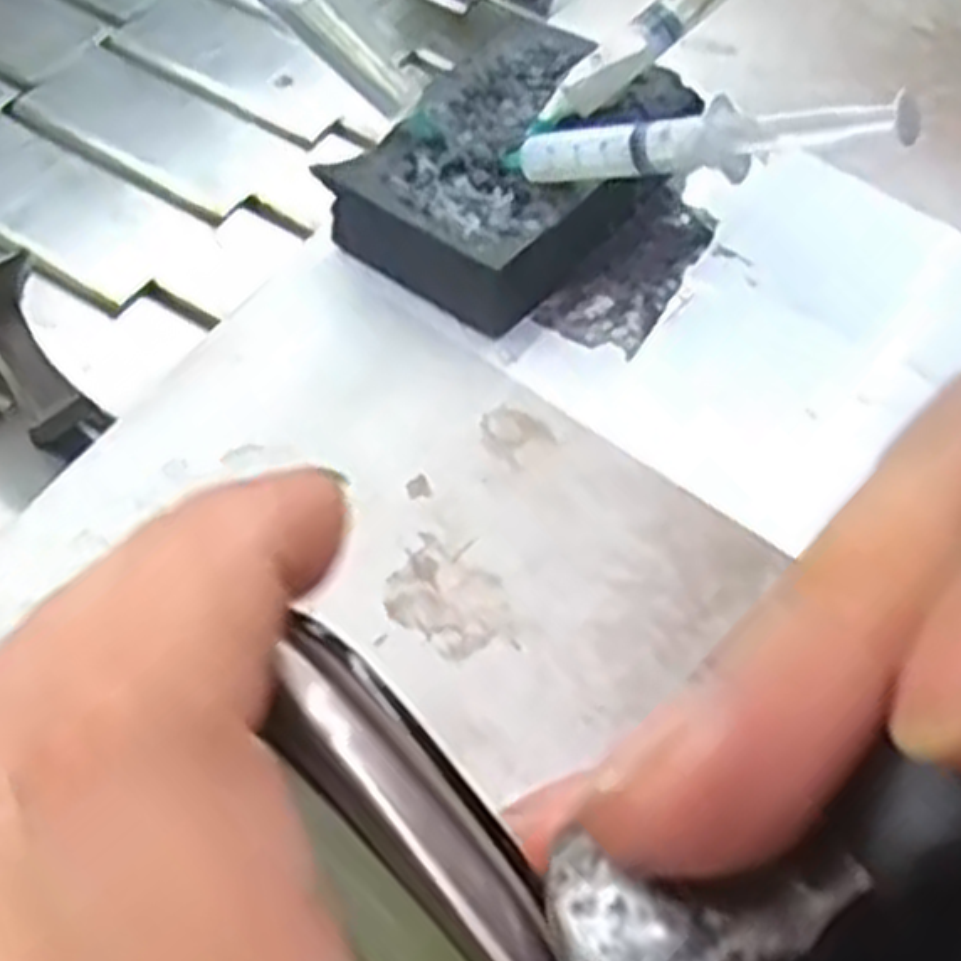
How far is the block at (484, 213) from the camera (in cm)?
48.4
